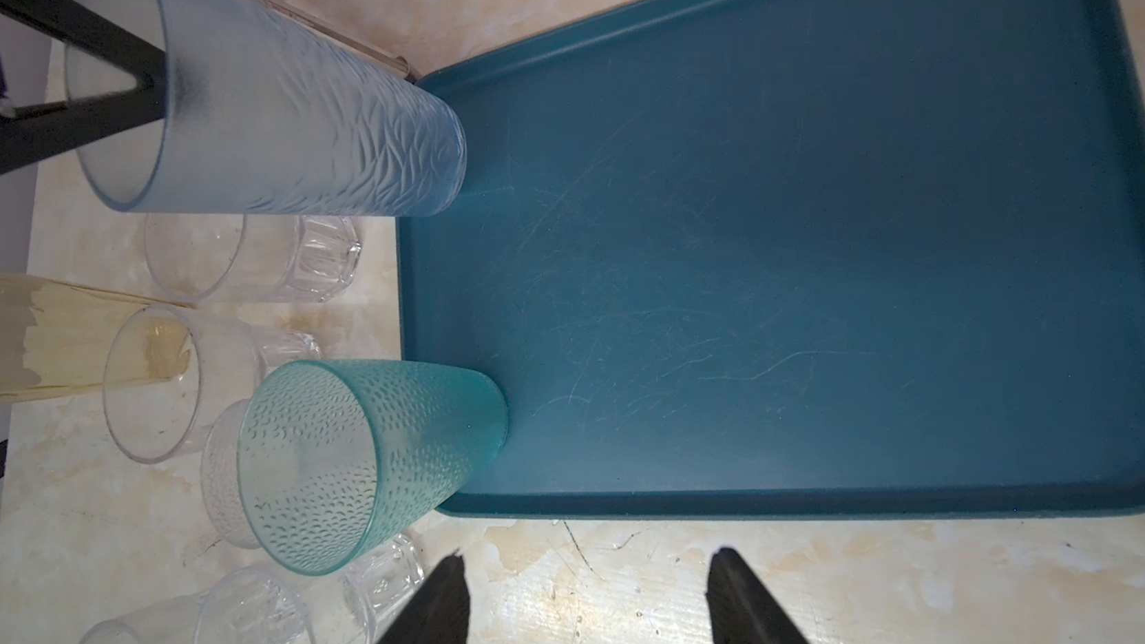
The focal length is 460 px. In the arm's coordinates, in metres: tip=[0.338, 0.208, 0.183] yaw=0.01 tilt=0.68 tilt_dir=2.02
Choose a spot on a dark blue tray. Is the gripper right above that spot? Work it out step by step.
Dark blue tray: pixel (874, 241)
Spot straight below the gripper: (691, 462)
Gap right in the picture ≈ 0.095 m
Gap up in the picture ≈ 0.106 m
Picture right, in the arm's axes = (cos(yaw), sin(yaw)) = (cos(0.01), sin(0.01)) = (1.000, 0.010)
Picture up, in the arm's axes = (-sin(yaw), cos(yaw)) = (-0.010, 1.000)
Move = gap right * picture right + gap up * picture up = 0.095 * (1.000, 0.010) + 0.106 * (-0.010, 1.000) = (0.094, 0.107) m
Goal = tip + move = (0.338, 0.208) + (0.094, 0.107) = (0.432, 0.315) m
Distance to move = sqrt(0.094^2 + 0.107^2) = 0.142 m
Lined up (within 0.02 m)? 0.142 >= 0.02, so no
